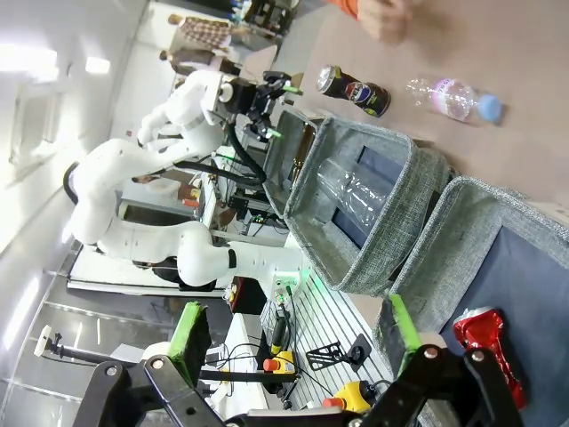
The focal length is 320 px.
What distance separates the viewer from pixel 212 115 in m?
0.671

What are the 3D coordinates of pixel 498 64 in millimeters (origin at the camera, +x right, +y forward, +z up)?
(287, 332, 209)

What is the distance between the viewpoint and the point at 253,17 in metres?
3.998

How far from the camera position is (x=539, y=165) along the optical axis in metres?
0.275

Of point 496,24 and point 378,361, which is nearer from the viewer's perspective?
point 496,24

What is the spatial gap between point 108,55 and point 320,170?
4.430 meters

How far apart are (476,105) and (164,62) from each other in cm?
519.7

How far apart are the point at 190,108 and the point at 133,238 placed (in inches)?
15.15

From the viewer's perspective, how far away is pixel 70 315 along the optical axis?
327.3cm

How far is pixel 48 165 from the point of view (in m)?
2.891

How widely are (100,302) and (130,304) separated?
41.7 centimetres

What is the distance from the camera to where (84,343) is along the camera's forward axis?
3.037m

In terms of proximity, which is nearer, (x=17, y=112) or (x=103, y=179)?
(x=103, y=179)

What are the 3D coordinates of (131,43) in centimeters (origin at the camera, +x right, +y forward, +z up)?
(-244.4, 418.3, 280.1)

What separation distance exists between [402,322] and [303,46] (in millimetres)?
3816

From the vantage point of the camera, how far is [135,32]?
162.43 inches

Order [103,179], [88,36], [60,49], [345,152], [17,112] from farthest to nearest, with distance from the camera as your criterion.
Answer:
[88,36]
[60,49]
[17,112]
[103,179]
[345,152]

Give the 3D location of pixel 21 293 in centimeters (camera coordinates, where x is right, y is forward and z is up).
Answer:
(-293.8, 267.9, -81.7)

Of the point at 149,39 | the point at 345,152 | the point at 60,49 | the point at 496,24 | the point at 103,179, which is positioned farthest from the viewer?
the point at 149,39

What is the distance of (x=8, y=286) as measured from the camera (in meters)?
2.371

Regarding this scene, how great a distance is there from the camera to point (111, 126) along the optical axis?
467.5 centimetres

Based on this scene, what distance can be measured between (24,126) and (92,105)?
1.673 m

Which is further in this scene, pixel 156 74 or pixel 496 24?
pixel 156 74
